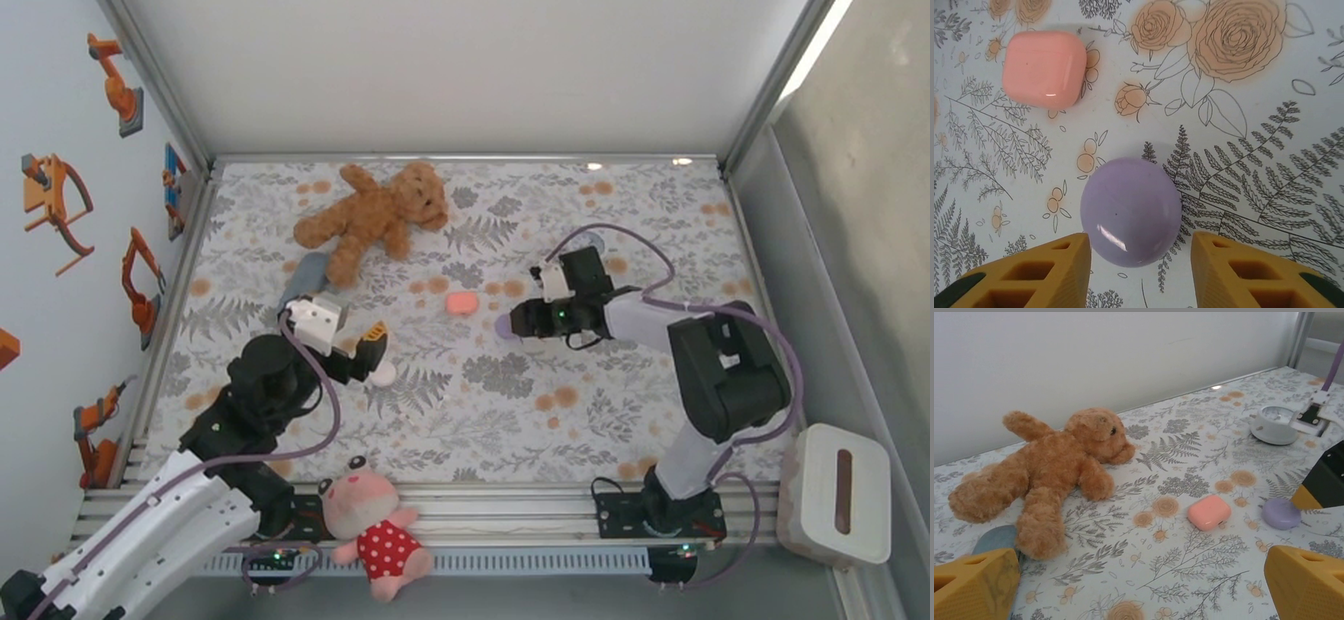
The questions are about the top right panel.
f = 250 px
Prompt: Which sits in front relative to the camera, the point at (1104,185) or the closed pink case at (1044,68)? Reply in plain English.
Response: The point at (1104,185), I think.

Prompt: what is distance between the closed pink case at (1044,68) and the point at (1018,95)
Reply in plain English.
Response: ~2.8cm

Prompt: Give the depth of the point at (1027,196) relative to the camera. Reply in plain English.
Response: Close to 17.0cm.

